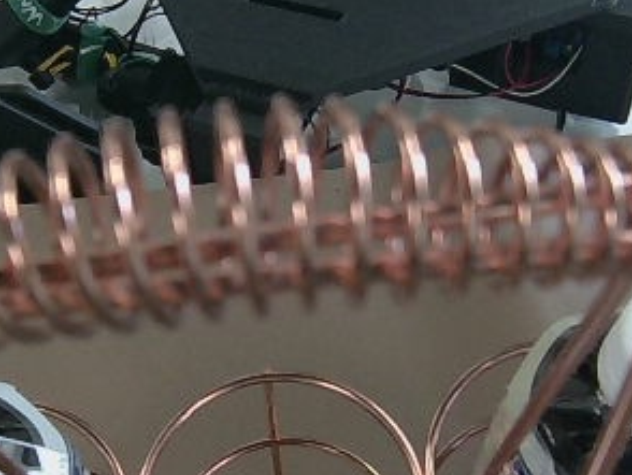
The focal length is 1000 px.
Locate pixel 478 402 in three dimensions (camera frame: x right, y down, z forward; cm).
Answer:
(6.9, 7.1, 43.0)

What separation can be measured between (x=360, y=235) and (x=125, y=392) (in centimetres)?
35.1

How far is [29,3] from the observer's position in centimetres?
57.9

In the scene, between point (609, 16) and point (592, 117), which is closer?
point (609, 16)

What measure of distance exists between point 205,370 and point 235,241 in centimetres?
34.9

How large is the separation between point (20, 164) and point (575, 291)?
38.4cm

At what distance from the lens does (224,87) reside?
1.647 feet

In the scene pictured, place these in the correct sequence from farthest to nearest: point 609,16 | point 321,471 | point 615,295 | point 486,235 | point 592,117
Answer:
1. point 592,117
2. point 609,16
3. point 321,471
4. point 615,295
5. point 486,235

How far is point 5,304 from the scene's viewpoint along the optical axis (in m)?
0.10

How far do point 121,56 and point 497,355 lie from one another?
0.33m

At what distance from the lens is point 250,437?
42.2 centimetres

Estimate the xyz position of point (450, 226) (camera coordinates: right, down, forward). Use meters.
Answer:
(0.013, -0.001, 0.101)

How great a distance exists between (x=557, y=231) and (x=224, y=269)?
1.30 inches

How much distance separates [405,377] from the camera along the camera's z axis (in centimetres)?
43.8

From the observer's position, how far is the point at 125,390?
1.423 ft

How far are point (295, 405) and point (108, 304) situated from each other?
0.34 m

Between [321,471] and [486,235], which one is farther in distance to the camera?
[321,471]

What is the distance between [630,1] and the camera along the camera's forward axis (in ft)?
1.75

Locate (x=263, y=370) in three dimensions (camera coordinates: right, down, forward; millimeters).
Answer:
(-23, 59, 439)

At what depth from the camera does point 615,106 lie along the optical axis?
614 mm

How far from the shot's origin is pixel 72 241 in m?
0.10

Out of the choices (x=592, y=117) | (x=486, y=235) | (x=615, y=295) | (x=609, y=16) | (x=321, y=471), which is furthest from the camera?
(x=592, y=117)
